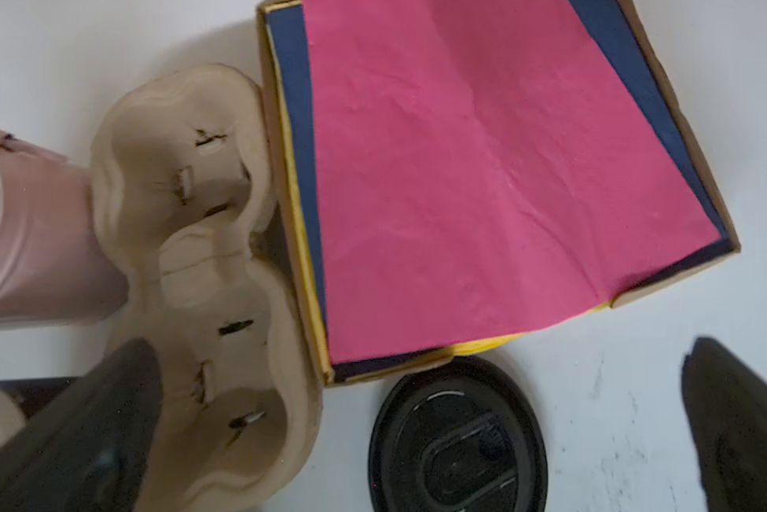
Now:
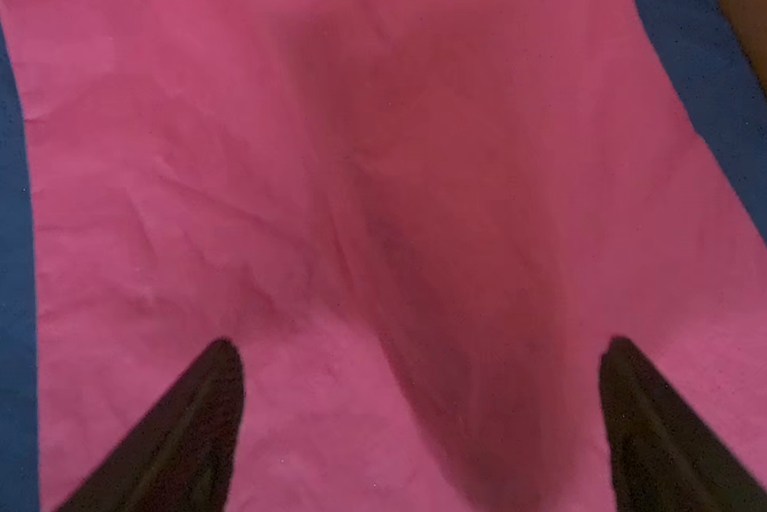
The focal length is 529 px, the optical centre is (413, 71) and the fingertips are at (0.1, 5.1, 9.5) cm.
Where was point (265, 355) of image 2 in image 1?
[400, 128]
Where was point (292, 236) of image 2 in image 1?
[411, 83]
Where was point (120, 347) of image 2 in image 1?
[344, 124]
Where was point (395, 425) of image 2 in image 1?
[454, 154]
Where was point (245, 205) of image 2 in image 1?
[393, 73]
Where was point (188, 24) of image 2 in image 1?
[370, 3]
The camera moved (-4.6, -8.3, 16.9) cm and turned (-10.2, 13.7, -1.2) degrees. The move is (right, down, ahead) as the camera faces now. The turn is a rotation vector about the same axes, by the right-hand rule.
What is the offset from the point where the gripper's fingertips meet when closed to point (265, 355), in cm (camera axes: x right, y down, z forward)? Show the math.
In image 1: (400, 128)
Lens distortion: small
Corrected for the turn = (400, 128) rotated by (10.2, -13.7, 1.2) degrees = (270, 32)
Parallax in y = 32 - 355 = -323 px
Pixels from centre = 32 - 71 = -39 px
Depth = (focal length × move down - pixels from centre × move ahead) / parallax = (529 × (-8.3) - (-39) × 16.9) / (-323) = (-4390.7 - (-659.1)) / (-323) = -3731.6 / (-323) = 11.6 cm
Right of the camera ≈ -3.3 cm
Down from the camera ≈ 5.9 cm
Offset = (right, down, depth) - fingertips = (-3.3, 5.9, 11.6) - (0.1, 5.1, 9.5) = (-3.4, 0.8, 2.1) cm
If I closed now, would that point be between the fingertips? maybe
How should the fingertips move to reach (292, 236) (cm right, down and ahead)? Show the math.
In image 1: (411, 83)
Lens distortion: small
Corrected for the turn = (411, 83) rotated by (10.2, -13.7, 1.2) degrees = (282, -15)
Parallax in y = -15 - 236 = -251 px
Pixels from centre = -15 - 71 = -86 px
Depth = (focal length × move down - pixels from centre × move ahead) / parallax = (529 × (-8.3) - (-86) × 16.9) / (-251) = (-4390.7 - (-1453.4)) / (-251) = -2937.3 / (-251) = 11.7 cm
Right of the camera ≈ -2.7 cm
Down from the camera ≈ 3.4 cm
Offset = (right, down, depth) - fingertips = (-2.7, 3.4, 11.7) - (0.1, 5.1, 9.5) = (-2.8, -1.7, 2.2) cm
If I closed now, would that point be between the fingertips? no
